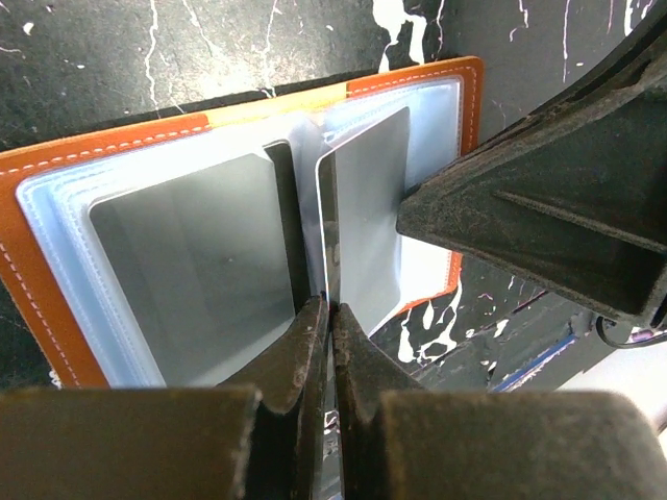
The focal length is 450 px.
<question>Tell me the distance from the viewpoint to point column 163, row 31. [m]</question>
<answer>Point column 163, row 31 sits about 0.108 metres away.</answer>
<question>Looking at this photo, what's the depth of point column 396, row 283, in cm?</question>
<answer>I'd estimate 18.5 centimetres.</answer>
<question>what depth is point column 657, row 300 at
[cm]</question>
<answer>That's 11.8 centimetres.</answer>
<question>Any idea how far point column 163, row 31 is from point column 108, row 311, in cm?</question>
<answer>Roughly 7.5 centimetres.</answer>
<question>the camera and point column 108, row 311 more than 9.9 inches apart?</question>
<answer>No.</answer>
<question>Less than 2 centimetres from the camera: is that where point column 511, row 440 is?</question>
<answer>No.</answer>
